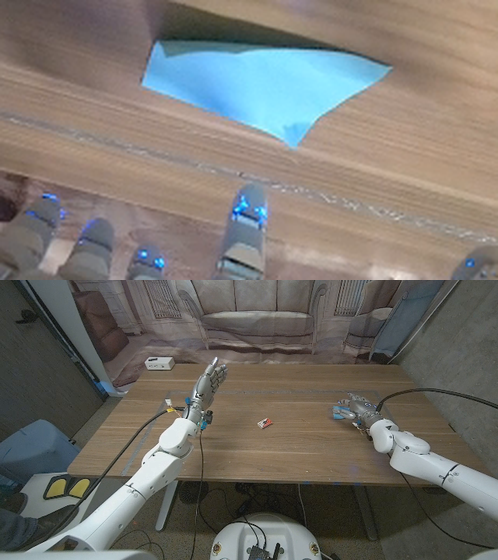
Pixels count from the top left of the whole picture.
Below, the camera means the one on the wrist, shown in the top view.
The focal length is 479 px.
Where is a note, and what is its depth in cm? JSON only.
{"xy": [263, 82], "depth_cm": 18.0}
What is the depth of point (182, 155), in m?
0.316
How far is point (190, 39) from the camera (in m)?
0.167
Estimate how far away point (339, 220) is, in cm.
40.2
